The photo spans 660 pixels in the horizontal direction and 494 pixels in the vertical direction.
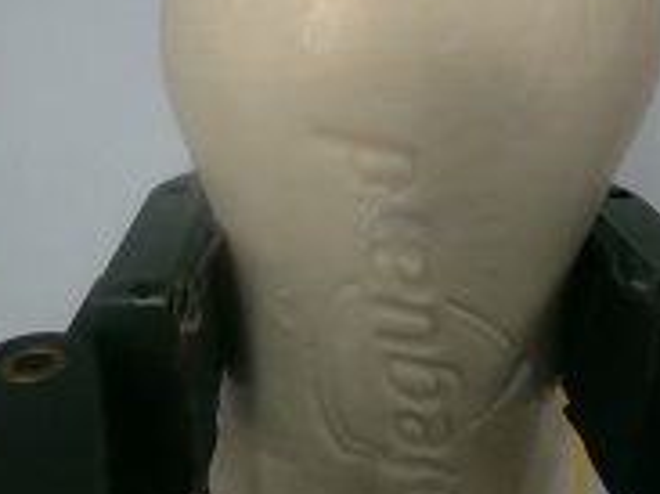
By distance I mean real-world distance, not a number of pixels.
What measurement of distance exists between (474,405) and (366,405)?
0.010 meters

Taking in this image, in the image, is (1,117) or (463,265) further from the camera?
(1,117)

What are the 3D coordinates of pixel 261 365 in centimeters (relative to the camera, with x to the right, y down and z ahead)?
(-0.7, 1.1, 7.6)

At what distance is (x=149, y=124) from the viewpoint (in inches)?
8.62

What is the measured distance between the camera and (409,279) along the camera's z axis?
0.069 meters

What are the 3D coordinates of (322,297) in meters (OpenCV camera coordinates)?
(-0.001, 0.004, 0.070)

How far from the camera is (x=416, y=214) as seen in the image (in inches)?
2.59

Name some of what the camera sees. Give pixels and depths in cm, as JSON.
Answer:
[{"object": "soap bar", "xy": [412, 214], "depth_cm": 6.6}]

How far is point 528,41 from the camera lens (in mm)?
61

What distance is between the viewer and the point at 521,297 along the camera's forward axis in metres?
0.072

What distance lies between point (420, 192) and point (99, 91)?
174 millimetres

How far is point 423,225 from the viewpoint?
0.218ft

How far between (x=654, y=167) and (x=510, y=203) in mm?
193

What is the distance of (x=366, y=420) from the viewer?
75 millimetres

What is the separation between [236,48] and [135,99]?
0.542 feet

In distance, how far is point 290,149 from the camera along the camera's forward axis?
0.064 meters

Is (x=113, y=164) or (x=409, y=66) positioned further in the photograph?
(x=113, y=164)
